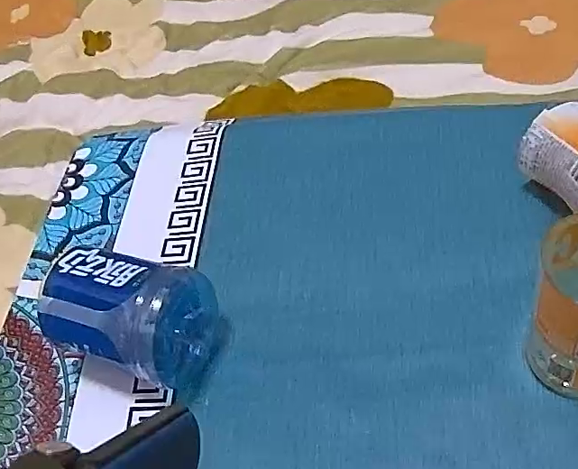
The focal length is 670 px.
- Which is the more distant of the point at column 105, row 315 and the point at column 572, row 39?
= point at column 572, row 39
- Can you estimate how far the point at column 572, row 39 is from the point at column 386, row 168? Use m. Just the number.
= 0.540
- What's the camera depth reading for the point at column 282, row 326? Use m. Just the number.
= 0.383
